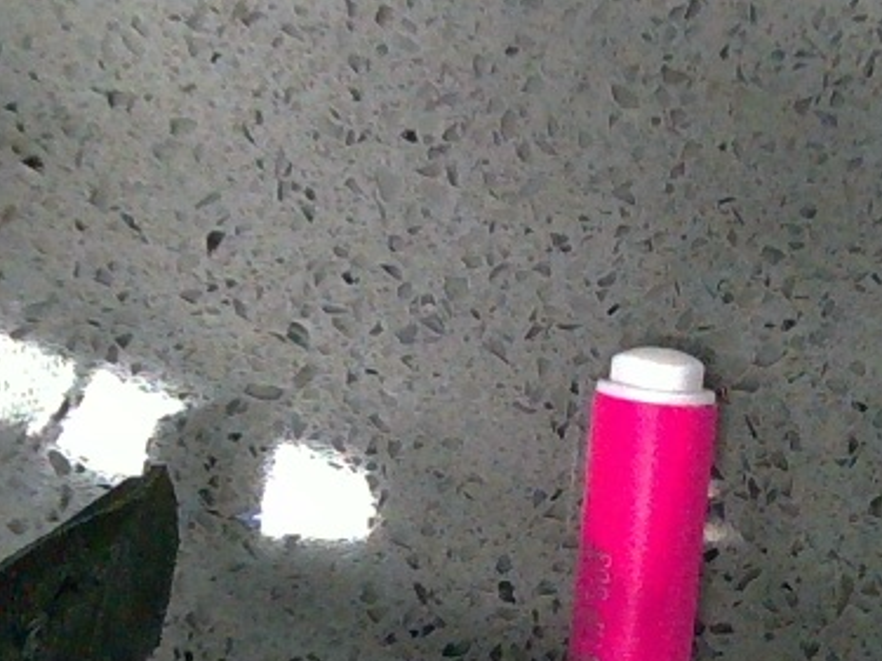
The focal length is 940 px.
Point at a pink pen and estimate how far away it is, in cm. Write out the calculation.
Position in the image: (650, 457)
Edge pixels: (576, 602), (695, 614)
Size in pixels = √((695 - 576)² + (614 - 602)²) = 120 px
Physical size ≈ 1.4 cm
Distance from the camera = focal length × physical size / size in pixels = 940 × 1.4 / 120 = 11.0 cm
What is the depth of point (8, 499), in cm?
11.2
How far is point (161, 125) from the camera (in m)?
0.11
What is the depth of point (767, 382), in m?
0.12
